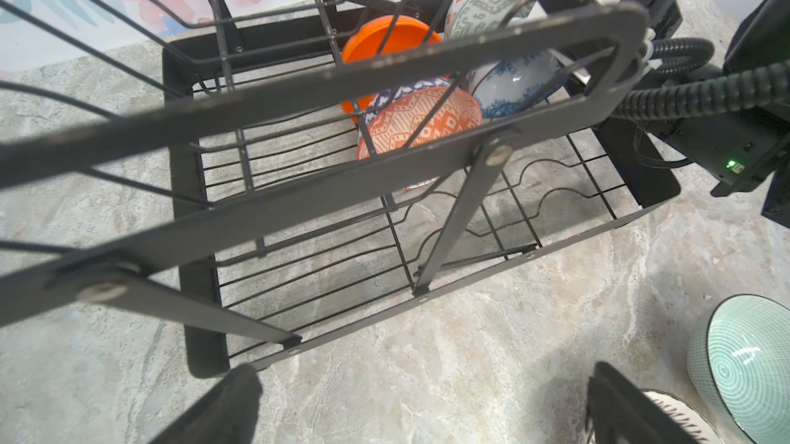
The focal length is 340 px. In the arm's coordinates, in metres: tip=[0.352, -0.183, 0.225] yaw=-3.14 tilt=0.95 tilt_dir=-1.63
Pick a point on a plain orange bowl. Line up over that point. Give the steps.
Plain orange bowl: at (376, 26)
Going straight down, the gripper lands at: (397, 378)
Gap right in the image ~ -0.029 m
Gap up in the image ~ 0.246 m
Image right, in the arm's axes = (cos(yaw), sin(yaw)) = (cos(-3.14), sin(-3.14)) = (-1.000, -0.002)
Image up, in the arm's axes = (-sin(yaw), cos(yaw)) = (0.002, -1.000)
Move = gap right * image right + gap up * image up = -0.029 * (-1.000, -0.002) + 0.246 * (0.002, -1.000) = (0.029, -0.246) m
Goal = tip + move = (0.352, -0.183) + (0.029, -0.246) = (0.381, -0.429) m
Length of the move = sqrt(0.029**2 + (-0.246)**2) = 0.248 m
Lined up already (within 0.02 m)? 0.248 >= 0.02, so no
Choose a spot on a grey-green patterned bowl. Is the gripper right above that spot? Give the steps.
Grey-green patterned bowl: at (766, 377)
Going straight down, the gripper lands at: (397, 378)
Gap right in the image ~ 0.327 m
Gap up in the image ~ -0.003 m
Image right, in the arm's axes = (cos(yaw), sin(yaw)) = (cos(-3.14), sin(-3.14)) = (-1.000, -0.002)
Image up, in the arm's axes = (-sin(yaw), cos(yaw)) = (0.002, -1.000)
Move = gap right * image right + gap up * image up = 0.327 * (-1.000, -0.002) + (-0.003) * (0.002, -1.000) = (-0.327, 0.002) m
Goal = tip + move = (0.352, -0.183) + (-0.327, 0.002) = (0.025, -0.181) m
Length of the move = sqrt((-0.327)**2 + 0.002**2) = 0.327 m
Lined up (within 0.02 m)? 0.327 >= 0.02, so no
